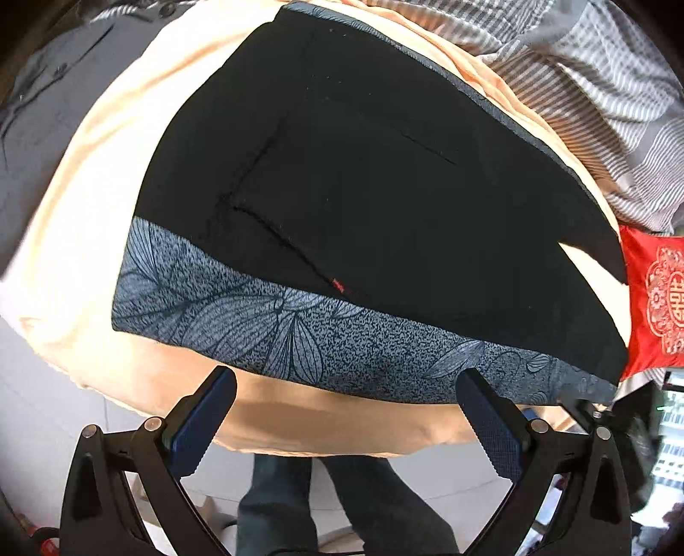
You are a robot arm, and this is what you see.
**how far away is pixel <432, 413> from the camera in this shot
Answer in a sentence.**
Measured from the camera, pixel <432, 413> is 0.18 m away.

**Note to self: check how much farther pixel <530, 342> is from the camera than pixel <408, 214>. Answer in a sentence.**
Relative to the camera, pixel <530, 342> is deeper than pixel <408, 214> by 0.03 m.

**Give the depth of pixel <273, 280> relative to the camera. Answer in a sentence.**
The distance from the camera to pixel <273, 280> comes out to 0.14 m.

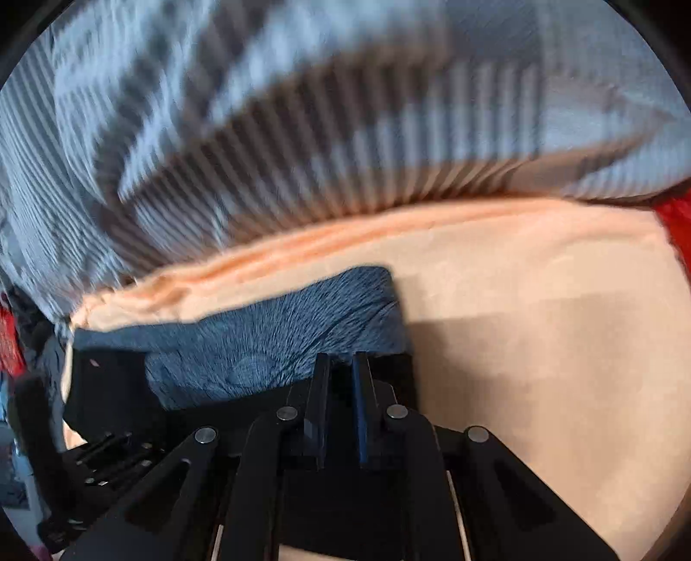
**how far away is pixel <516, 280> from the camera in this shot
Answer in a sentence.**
Measured from the camera, pixel <516, 280> is 0.15 m away.

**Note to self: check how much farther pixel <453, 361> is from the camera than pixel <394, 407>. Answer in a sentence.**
Relative to the camera, pixel <453, 361> is deeper than pixel <394, 407> by 0.07 m.

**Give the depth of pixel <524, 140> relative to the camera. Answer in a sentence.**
The distance from the camera to pixel <524, 140> comes out to 0.10 m.

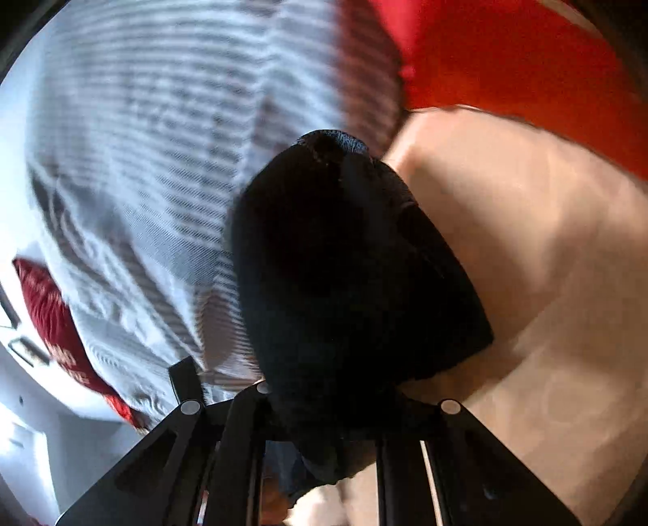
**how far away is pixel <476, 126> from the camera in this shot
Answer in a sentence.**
Measured from the camera, pixel <476, 126> is 0.11 m away.

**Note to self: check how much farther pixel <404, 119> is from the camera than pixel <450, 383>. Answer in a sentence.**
Relative to the camera, pixel <404, 119> is deeper than pixel <450, 383> by 0.05 m.

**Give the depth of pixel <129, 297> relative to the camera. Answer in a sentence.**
The distance from the camera to pixel <129, 297> comes out to 0.29 m.

